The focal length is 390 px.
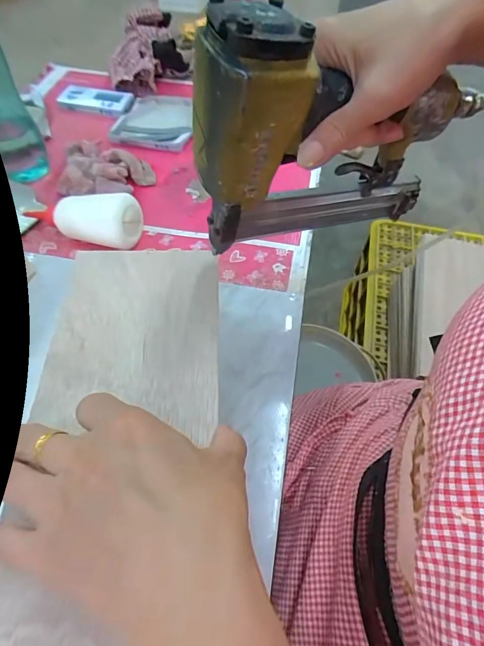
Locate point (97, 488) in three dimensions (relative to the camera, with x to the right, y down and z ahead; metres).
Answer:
(-0.064, 0.073, 0.171)

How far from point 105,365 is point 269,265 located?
0.841 ft

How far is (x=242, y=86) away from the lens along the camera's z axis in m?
0.197

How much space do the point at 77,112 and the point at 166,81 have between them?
0.191m

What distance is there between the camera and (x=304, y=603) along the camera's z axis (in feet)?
0.955

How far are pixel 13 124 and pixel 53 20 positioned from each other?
2.192ft

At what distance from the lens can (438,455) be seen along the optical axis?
0.160m

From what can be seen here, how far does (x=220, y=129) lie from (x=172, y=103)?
533mm

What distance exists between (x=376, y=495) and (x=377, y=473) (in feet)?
0.057

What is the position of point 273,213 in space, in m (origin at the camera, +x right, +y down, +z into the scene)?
(0.026, -0.089, 0.317)

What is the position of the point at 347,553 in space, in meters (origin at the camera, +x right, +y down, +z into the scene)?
(0.078, 0.169, 0.284)

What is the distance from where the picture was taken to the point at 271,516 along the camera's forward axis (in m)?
0.313

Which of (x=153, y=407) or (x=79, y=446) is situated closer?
(x=79, y=446)

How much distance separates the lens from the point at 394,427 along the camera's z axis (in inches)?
13.29

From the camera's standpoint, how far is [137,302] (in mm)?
312

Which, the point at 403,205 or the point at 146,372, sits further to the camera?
the point at 403,205

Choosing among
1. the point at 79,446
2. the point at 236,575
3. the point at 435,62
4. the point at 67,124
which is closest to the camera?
the point at 236,575

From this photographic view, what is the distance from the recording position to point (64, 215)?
0.466 meters

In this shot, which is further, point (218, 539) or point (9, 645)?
point (9, 645)

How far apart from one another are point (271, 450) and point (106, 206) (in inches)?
13.27

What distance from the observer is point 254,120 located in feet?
0.707

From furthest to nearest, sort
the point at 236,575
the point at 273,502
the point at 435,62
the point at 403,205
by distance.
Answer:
the point at 403,205 → the point at 273,502 → the point at 435,62 → the point at 236,575

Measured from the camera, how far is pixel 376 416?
14.07 inches
